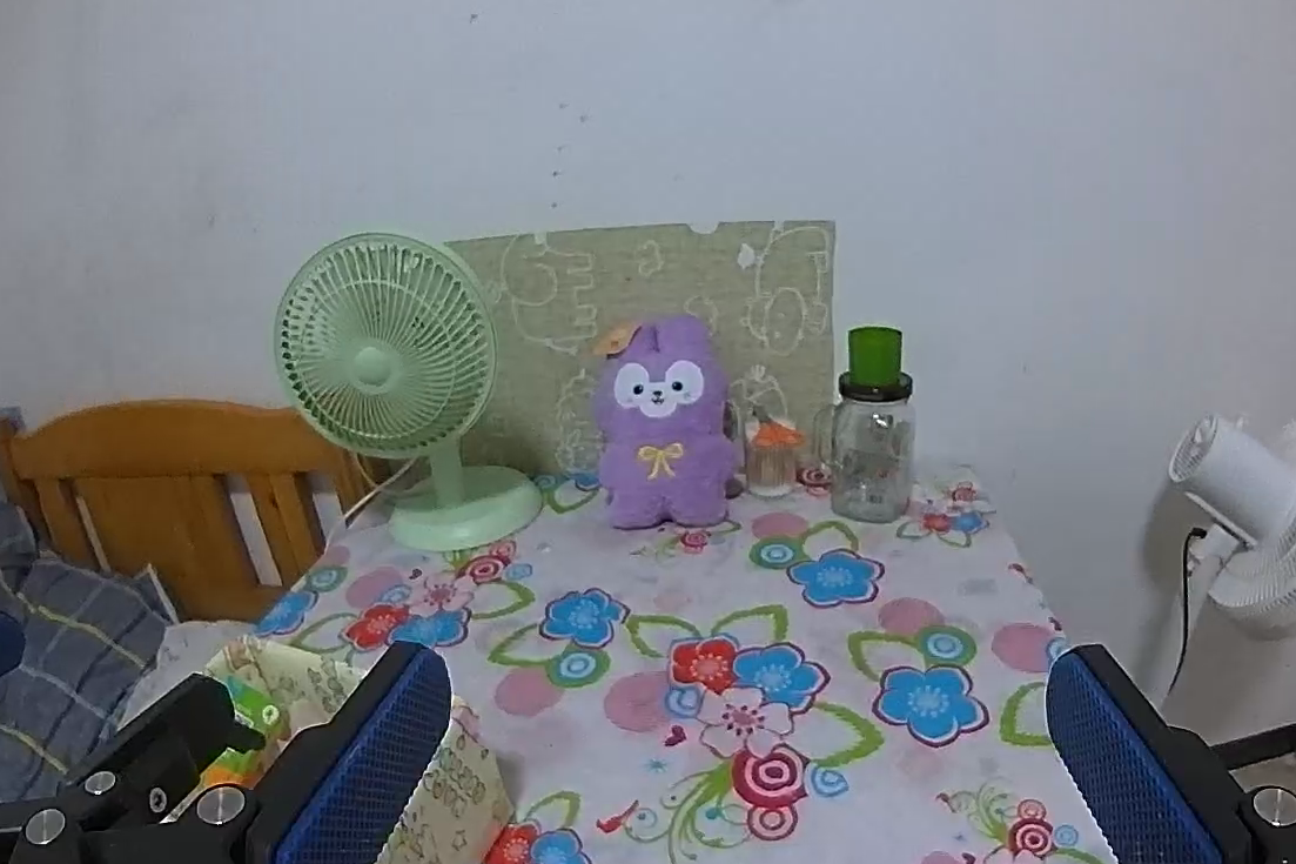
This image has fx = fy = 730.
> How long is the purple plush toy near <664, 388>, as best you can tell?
221 mm
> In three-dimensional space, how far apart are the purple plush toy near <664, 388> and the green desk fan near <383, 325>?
290 mm
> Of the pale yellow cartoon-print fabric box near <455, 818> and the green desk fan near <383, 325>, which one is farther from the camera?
The green desk fan
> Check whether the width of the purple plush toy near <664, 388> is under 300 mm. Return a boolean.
True
